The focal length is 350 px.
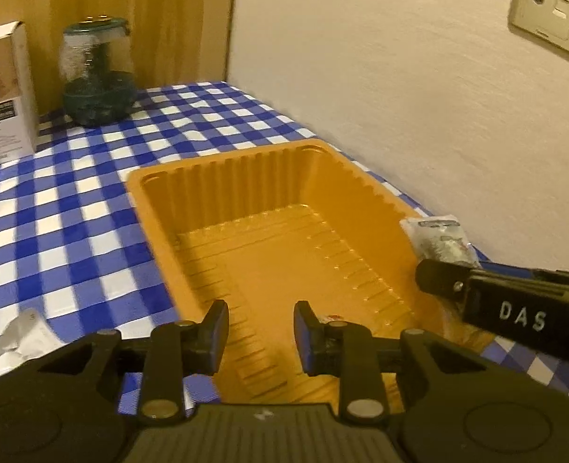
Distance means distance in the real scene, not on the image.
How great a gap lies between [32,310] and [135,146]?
0.291 meters

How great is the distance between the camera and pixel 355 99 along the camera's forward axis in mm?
458

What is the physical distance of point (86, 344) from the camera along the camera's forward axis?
81 mm

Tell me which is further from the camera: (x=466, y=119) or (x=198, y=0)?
(x=198, y=0)

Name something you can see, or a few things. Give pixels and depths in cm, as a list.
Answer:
- blue-and-white checked tablecloth (61,207): 32.8 cm

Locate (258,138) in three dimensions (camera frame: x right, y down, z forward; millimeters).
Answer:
(-38, -137, 504)

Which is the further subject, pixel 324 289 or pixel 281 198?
pixel 281 198

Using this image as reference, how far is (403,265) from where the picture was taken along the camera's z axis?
29.9 cm

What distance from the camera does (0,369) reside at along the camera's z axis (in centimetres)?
16.8

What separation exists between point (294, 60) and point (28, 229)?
46.0cm

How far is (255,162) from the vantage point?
33.8 cm

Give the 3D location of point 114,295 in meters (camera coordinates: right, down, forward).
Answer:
(-0.139, 0.053, 0.261)

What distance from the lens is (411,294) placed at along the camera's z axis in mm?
294

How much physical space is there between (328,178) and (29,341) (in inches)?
12.37

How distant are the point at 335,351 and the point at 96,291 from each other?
0.772ft

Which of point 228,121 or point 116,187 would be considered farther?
point 228,121

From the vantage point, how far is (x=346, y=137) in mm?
495

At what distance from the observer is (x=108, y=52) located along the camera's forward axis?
1.360 feet
